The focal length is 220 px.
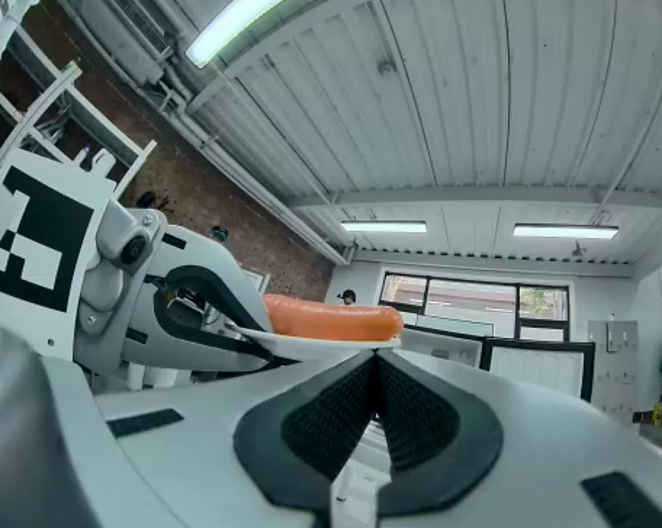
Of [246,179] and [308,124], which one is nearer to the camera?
[308,124]

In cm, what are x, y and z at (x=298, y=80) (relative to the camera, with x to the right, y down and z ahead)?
(-35.3, -157.2, 155.5)

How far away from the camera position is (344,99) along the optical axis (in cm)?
159.9

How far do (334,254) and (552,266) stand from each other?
3.963 metres

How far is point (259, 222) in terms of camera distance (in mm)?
3342

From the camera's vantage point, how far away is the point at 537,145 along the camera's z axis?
1.173 metres

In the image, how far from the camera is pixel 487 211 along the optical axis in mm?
2189

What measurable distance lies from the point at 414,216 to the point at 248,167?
8.340ft

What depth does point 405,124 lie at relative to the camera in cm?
161.5

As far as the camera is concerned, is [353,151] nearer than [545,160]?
No

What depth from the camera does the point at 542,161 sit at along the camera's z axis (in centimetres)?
127.2

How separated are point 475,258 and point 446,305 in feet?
3.398

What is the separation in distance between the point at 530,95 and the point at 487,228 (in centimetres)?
195.9

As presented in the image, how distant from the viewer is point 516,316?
2.955 meters

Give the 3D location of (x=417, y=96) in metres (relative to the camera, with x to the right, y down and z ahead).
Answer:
(0.628, -1.313, 1.329)

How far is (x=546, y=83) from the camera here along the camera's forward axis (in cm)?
73.3

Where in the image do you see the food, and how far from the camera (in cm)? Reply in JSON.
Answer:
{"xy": [330, 318], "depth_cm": 16.0}

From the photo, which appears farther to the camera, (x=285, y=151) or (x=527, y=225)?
(x=285, y=151)
